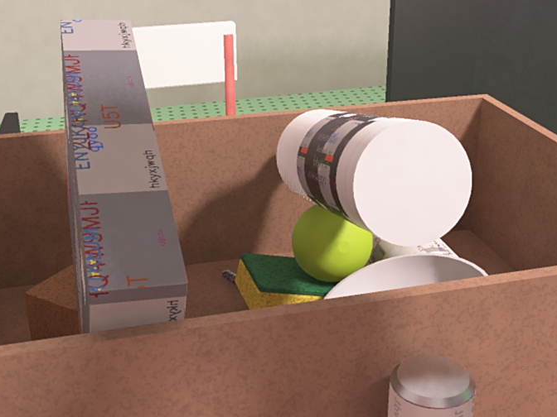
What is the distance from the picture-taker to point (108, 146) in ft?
1.86

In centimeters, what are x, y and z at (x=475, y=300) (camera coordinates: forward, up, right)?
(54.3, -6.2, 13.1)

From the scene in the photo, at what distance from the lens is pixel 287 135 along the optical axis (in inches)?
29.84

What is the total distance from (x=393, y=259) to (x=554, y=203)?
18.1 centimetres

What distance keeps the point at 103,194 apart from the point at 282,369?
162mm

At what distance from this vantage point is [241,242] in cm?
92.5

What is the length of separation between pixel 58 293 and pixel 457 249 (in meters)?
0.45

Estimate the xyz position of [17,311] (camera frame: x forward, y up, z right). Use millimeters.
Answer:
(832, -104, -263)

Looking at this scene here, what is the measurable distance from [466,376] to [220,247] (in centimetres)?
45.5

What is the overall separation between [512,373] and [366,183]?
173 mm

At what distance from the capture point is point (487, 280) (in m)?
0.55

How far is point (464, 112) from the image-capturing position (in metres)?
0.93

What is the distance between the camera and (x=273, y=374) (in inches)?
20.68

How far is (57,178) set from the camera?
841mm

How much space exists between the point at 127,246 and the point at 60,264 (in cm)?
40.6

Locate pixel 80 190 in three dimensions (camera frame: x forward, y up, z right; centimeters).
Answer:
(53.1, 1.1, -12.7)

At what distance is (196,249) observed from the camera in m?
0.91

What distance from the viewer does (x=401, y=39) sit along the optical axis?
198.1cm
